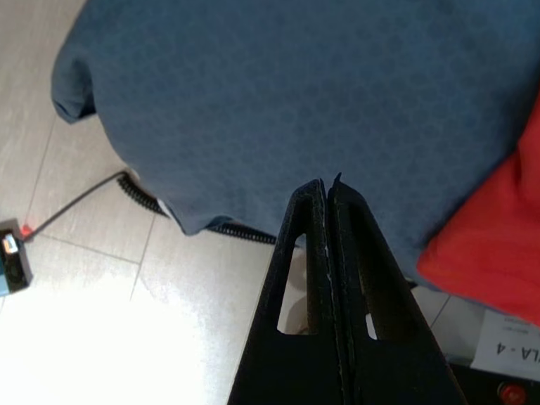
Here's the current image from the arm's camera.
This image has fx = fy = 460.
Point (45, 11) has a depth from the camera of 0.771 m.
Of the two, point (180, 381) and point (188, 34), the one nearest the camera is point (188, 34).
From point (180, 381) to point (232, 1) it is 0.729 m.
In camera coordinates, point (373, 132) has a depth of 0.192 m.
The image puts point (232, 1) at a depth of 0.183 m.
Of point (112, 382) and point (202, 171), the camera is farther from point (112, 382).
